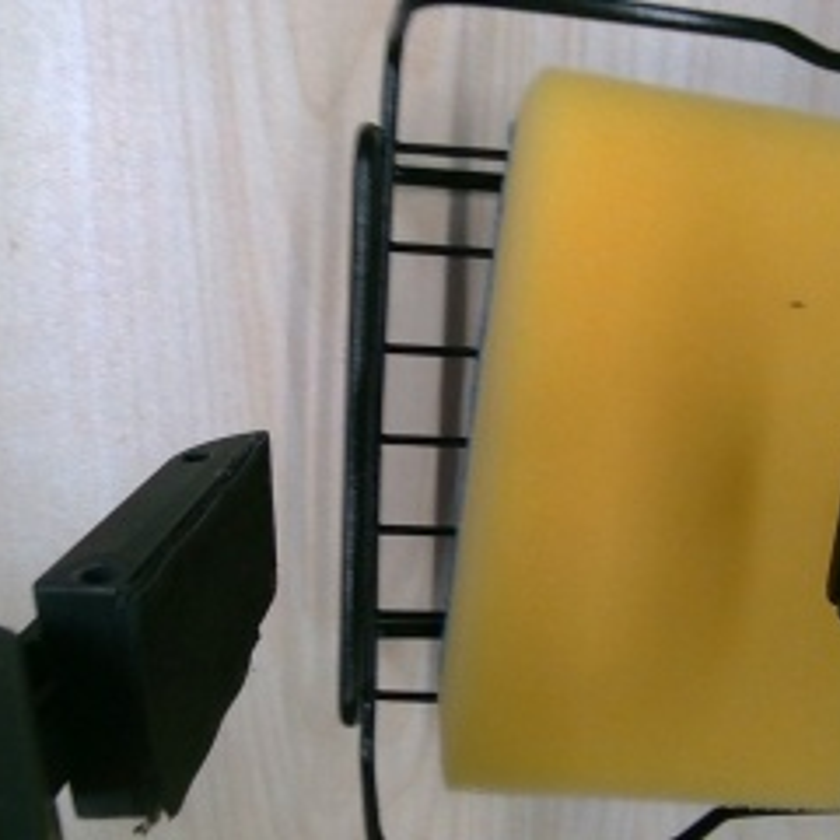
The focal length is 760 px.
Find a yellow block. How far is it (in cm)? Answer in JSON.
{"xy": [740, 236], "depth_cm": 10.9}
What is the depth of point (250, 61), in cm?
16.2
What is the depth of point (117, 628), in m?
0.06
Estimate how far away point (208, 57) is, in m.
0.16
